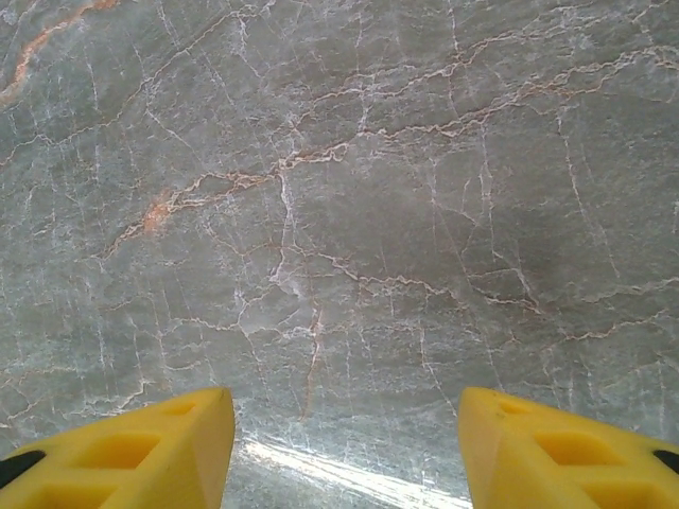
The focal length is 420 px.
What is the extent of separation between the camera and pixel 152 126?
0.173 m

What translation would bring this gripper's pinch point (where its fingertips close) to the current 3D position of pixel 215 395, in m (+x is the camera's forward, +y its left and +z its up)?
(-0.009, 0.027, 0.006)

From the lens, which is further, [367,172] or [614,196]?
[367,172]

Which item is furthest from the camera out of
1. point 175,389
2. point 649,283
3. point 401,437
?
point 175,389

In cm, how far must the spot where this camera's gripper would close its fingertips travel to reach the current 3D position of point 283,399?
6.7

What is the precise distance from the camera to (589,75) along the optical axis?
0.117 metres

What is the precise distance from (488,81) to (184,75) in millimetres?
118

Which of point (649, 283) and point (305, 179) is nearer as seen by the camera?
point (649, 283)

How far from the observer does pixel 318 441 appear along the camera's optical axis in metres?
0.148

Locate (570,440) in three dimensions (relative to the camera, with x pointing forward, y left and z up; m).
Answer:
(0.070, -0.039, -0.033)

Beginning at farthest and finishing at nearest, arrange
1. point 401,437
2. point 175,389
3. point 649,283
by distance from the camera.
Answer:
point 175,389, point 401,437, point 649,283

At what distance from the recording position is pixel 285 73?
0.151 meters

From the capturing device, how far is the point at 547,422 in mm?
72

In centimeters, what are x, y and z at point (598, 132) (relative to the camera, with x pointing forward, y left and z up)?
(11.6, -7.2, 3.4)

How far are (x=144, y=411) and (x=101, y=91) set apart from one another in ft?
0.534

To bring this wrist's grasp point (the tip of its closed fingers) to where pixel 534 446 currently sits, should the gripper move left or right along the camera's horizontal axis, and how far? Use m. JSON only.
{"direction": "right", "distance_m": 0.030}

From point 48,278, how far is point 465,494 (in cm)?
20.3

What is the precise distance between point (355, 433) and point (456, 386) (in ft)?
0.130

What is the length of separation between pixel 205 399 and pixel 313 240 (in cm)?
7.5

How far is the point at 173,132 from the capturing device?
16.9cm

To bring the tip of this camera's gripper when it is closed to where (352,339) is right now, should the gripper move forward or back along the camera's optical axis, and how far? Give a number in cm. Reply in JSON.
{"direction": "forward", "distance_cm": 5.0}

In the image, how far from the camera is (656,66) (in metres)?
0.111

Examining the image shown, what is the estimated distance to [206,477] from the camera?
0.253 ft

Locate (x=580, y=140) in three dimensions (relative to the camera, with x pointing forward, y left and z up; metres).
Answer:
(0.118, -0.068, 0.032)

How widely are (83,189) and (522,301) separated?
7.45 inches

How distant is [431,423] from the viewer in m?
0.134

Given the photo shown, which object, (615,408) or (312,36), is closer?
(615,408)
